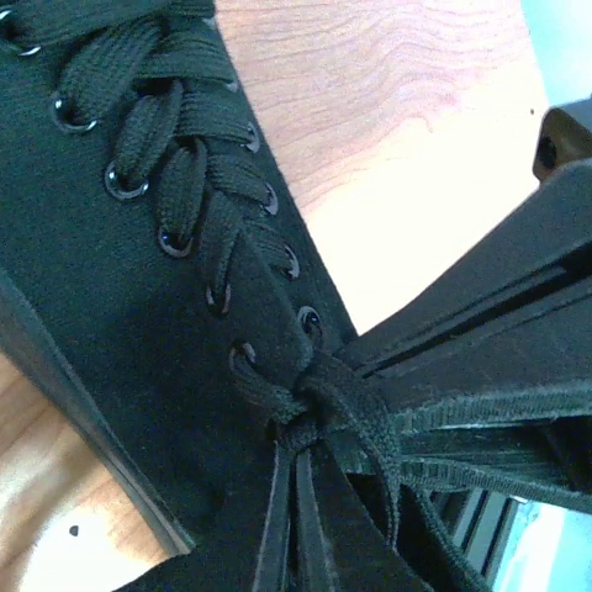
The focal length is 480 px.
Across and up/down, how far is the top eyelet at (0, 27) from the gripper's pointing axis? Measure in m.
Move 0.055m left and 0.080m up.

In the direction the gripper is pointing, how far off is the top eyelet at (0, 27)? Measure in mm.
It's 30mm.

